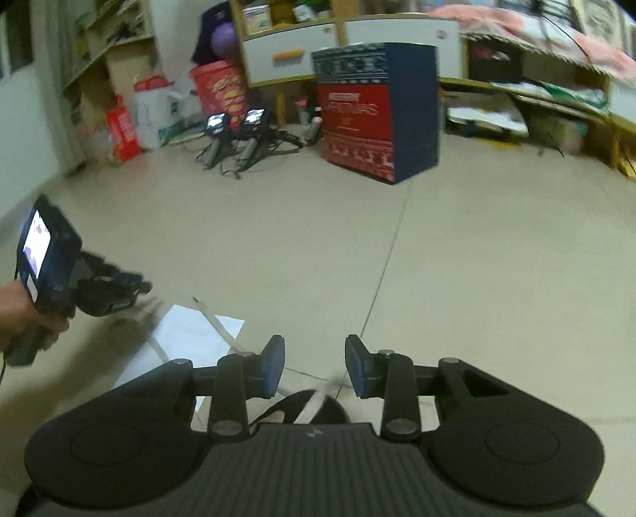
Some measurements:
Q: how far away is the paper sheet seen at (x=187, y=338) from pixel (x=331, y=253)
a) 0.240 metres
b) 0.129 metres
A: a) 0.240 metres
Q: how far away is pixel (x=223, y=316) from pixel (x=227, y=160)
a) 0.668 metres
b) 0.432 metres
c) 0.279 metres
A: a) 0.668 metres
Q: how far away is pixel (x=131, y=315) from pixel (x=323, y=317)
a) 0.300 metres
b) 0.440 metres
A: a) 0.300 metres
Q: how far away is pixel (x=380, y=55) from pixel (x=465, y=265)
a) 0.391 metres
b) 1.155 metres
c) 0.805 metres
d) 0.561 metres
A: a) 0.391 metres
Q: distance camera pixel (x=323, y=317)
a) 0.352 metres
b) 0.179 metres
A: a) 0.352 metres
Q: whether pixel (x=380, y=55) is farther from the viewer than the paper sheet seen at (x=187, y=338)
a) No
b) Yes
A: b) Yes
Q: Quick one: pixel (x=331, y=253) or pixel (x=465, y=265), which is farther out from the camera?
a) pixel (x=465, y=265)
b) pixel (x=331, y=253)
A: b) pixel (x=331, y=253)
